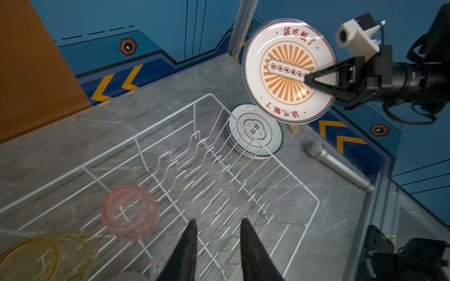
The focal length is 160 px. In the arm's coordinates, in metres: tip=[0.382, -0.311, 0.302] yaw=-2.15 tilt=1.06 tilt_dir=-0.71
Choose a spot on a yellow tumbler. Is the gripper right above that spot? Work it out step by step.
Yellow tumbler: pixel (36, 258)
Spot straight below the gripper: (184, 243)
Gap right in the image ≈ -0.179 m
Gap up in the image ≈ -0.017 m
Image right, in the arm's axes = (cos(yaw), sin(yaw)) = (cos(-2.15), sin(-2.15)) = (-0.547, -0.837)
Image up, in the arm's axes = (-sin(yaw), cos(yaw)) = (0.837, -0.547)
Move = gap right * image right + gap up * image up = -0.179 * (-0.547, -0.837) + (-0.017) * (0.837, -0.547) = (0.084, 0.159) m
Target = tip + move = (0.382, -0.311) + (0.084, 0.159) = (0.466, -0.152) m
Distance to move = sqrt(0.084^2 + 0.159^2) = 0.180 m
Lined up (within 0.02 m)? 0.180 >= 0.02, so no
